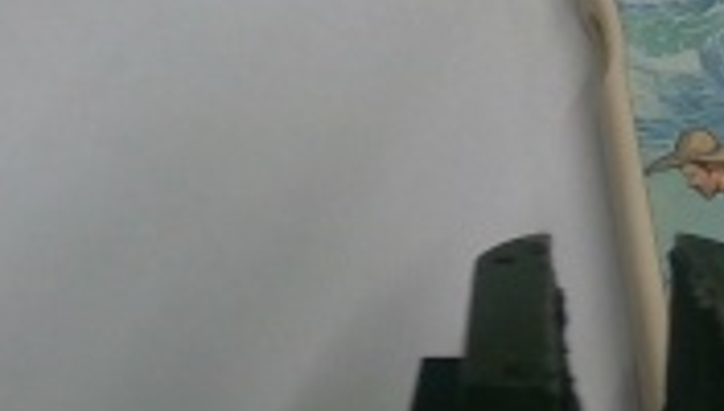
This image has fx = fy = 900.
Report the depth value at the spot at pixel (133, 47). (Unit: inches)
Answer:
The camera is 7.1 inches from the spot at pixel (133, 47).
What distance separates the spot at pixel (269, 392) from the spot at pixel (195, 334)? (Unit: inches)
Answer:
Straight line: 0.6 inches.
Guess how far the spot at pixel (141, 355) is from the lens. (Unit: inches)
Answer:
About 6.0 inches from the camera.
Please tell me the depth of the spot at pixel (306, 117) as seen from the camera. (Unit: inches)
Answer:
Its depth is about 6.8 inches.
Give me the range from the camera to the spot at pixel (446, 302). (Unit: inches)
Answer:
Its depth is about 6.0 inches.
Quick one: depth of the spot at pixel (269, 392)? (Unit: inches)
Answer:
It's 5.8 inches away.
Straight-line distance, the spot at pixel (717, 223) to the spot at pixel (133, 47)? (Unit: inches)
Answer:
Just about 4.5 inches.
